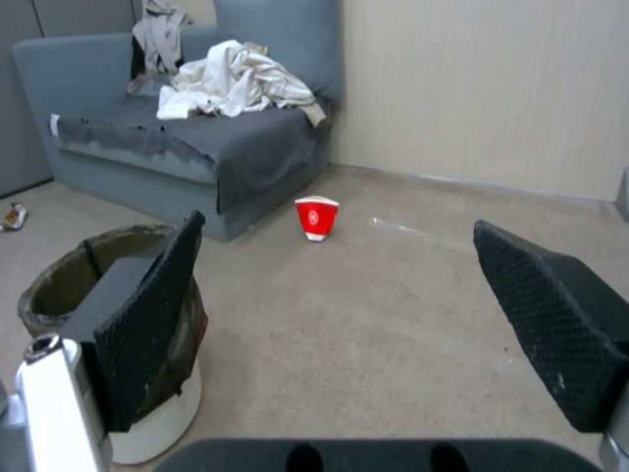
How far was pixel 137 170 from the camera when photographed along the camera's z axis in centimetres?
128.8

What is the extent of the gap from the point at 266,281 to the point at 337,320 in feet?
0.84

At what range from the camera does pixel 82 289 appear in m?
0.60

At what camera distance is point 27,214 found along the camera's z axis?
1453 mm

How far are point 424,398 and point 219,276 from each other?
2.096 ft

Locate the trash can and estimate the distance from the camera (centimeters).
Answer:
(72, 275), 58.3 centimeters

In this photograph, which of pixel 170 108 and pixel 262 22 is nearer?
pixel 170 108

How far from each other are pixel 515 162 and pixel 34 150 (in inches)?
93.18

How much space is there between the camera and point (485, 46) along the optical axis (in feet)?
3.90

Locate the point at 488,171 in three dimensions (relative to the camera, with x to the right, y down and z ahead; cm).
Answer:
(71.2, -20.5, 131.2)

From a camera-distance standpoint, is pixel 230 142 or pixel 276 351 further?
pixel 230 142

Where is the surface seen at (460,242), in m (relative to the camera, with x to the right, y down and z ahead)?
(0.463, 0.012, 1.023)

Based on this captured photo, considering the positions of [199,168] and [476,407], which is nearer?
[476,407]

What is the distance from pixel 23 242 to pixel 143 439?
45.24 inches

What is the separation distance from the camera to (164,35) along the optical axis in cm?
176.4

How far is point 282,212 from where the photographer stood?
128.5 centimetres

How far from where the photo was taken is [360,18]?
1376 mm

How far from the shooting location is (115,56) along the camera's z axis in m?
1.82
